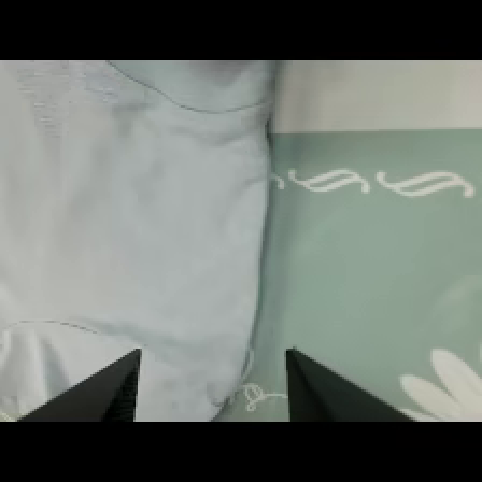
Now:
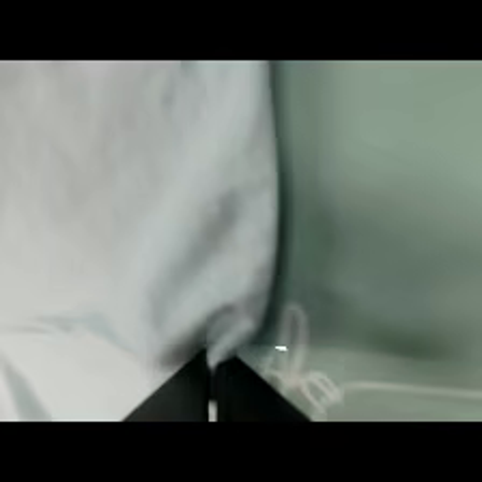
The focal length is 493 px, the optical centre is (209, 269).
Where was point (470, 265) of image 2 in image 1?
[338, 347]
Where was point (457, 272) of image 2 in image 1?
[332, 348]
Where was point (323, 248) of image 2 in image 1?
[271, 322]
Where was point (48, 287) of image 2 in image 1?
[94, 302]
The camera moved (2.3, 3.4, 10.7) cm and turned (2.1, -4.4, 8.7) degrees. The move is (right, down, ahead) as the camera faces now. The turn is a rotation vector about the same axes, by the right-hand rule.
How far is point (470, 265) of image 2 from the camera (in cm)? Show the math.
Same point in image 1: (338, 347)
Lens distortion: small
With the camera's turn undone = (338, 347) rotated by (-2.1, 4.4, -8.7) degrees = (392, 344)
Parallax in y = 344 − 265 = 79 px
Pixels from centre = 344 − 269 = 75 px
Depth = (focal length × move down − pixels from centre × move ahead) ÷ parallax = (493 × 3.4 − 75 × 10.7) ÷ 79 = (1676.2 − 802.5) ÷ 79 = 873.7 ÷ 79 = 11.1 cm
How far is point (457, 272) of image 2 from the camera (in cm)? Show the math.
Same point in image 1: (332, 348)
Lens distortion: small
With the camera's turn undone = (332, 348) rotated by (-2.1, 4.4, -8.7) degrees = (386, 346)
Parallax in y = 346 − 272 = 74 px
Pixels from centre = 346 − 269 = 77 px
Depth = (focal length × move down − pixels from centre × move ahead) ÷ parallax = (493 × 3.4 − 77 × 10.7) ÷ 74 = (1676.2 − 823.9) ÷ 74 = 852.3 ÷ 74 = 11.5 cm
